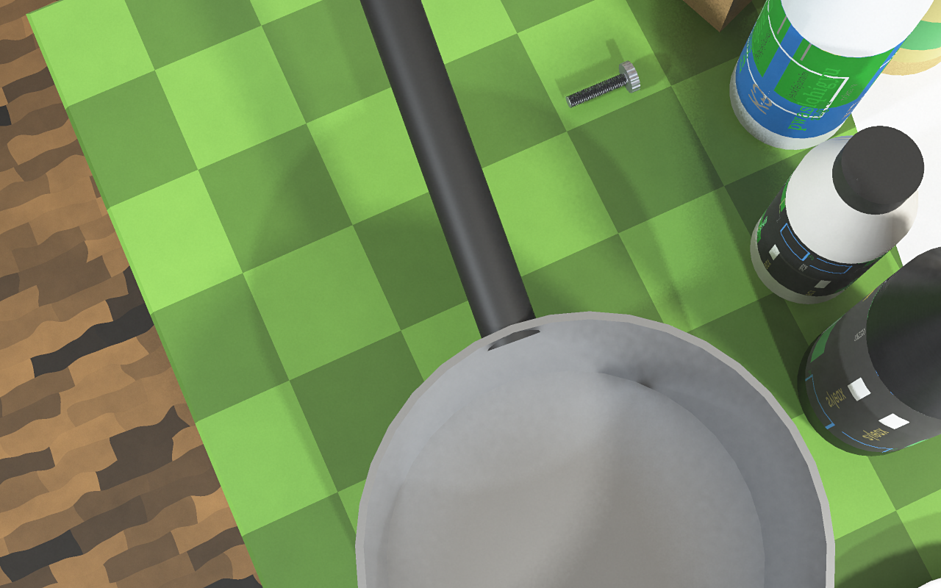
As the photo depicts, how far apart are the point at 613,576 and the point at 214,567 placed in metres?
0.904

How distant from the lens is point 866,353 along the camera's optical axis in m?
0.483

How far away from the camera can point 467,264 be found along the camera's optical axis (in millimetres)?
497

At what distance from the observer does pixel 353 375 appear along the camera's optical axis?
1.922 ft

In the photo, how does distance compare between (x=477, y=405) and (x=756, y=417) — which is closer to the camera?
(x=756, y=417)

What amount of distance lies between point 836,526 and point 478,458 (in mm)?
155

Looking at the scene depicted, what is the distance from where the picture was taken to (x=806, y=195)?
51.3 cm

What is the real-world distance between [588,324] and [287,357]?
15.2cm

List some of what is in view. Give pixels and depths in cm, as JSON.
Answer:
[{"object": "bolt", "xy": [608, 85], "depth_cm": 60.7}]

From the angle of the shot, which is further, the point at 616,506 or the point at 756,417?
the point at 616,506

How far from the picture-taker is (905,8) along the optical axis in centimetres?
48.5

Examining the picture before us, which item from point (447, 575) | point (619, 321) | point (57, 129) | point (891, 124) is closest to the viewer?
point (619, 321)

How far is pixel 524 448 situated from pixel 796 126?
183 mm

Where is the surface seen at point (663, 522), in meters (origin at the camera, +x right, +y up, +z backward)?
(0.082, -0.097, -0.567)

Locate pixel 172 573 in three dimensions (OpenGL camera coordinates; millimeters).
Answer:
(-308, -289, -1387)

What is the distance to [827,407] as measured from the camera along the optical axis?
0.548 m

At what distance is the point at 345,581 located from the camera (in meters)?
0.565

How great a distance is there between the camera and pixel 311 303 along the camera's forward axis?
59.3 centimetres
